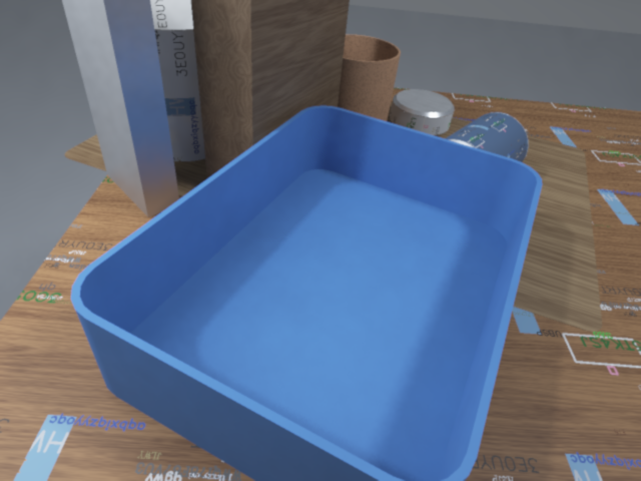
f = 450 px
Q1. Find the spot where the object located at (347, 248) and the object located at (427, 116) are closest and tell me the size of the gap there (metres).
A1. 0.145 m

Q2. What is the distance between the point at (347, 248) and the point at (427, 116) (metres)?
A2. 0.267 m

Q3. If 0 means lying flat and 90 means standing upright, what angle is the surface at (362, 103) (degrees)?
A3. 89 degrees

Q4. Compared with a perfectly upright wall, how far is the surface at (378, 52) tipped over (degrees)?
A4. 0 degrees

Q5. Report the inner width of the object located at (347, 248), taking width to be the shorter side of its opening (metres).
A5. 0.230 m

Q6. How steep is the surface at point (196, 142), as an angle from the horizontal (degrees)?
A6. 85 degrees

